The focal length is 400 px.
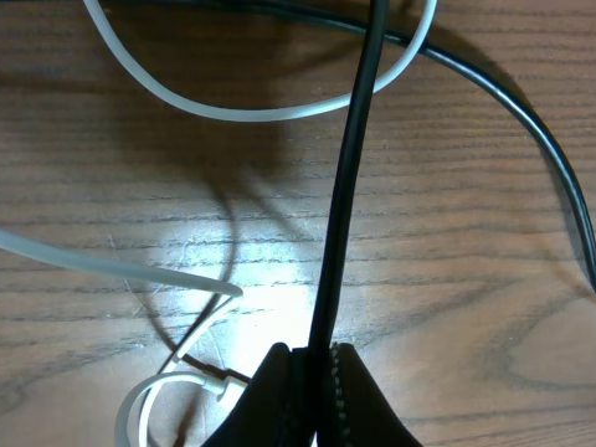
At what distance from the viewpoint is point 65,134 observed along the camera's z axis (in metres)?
0.11

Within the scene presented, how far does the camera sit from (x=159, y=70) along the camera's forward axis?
0.11m

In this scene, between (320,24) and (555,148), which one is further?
(555,148)

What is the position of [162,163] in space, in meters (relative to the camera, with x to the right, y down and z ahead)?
(-0.040, -0.018, 0.119)

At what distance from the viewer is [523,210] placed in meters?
0.15

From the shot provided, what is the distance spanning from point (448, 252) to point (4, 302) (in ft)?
0.49

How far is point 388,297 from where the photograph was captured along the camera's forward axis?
152 mm

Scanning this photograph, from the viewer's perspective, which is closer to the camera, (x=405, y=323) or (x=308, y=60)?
(x=308, y=60)

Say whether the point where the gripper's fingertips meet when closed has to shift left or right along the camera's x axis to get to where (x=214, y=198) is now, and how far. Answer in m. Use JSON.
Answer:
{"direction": "left", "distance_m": 0.029}

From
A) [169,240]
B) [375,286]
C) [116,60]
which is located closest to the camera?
[116,60]

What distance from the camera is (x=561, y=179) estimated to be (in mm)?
146

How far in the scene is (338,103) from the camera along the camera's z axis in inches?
4.76

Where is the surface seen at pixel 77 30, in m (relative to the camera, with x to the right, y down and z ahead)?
(-0.056, -0.049, 0.103)

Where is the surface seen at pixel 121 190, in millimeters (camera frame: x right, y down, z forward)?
(-52, -10, 120)

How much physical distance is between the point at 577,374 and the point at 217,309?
0.18 meters

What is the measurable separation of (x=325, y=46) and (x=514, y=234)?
0.10 metres

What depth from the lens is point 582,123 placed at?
14.0 cm

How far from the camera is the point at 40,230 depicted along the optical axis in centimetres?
12.0

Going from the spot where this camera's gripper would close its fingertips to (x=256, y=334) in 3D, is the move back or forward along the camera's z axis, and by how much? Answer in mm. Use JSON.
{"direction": "forward", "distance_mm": 52}

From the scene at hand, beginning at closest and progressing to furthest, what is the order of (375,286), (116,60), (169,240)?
(116,60) → (169,240) → (375,286)

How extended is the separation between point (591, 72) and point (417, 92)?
6.5 cm

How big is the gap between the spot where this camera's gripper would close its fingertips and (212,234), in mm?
55

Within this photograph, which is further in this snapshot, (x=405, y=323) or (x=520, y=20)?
(x=405, y=323)

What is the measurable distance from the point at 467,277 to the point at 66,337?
0.14m

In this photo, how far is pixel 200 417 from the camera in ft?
0.51

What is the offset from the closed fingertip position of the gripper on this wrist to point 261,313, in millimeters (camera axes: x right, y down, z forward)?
(-16, -2, 49)

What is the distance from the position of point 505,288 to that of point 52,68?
172 millimetres
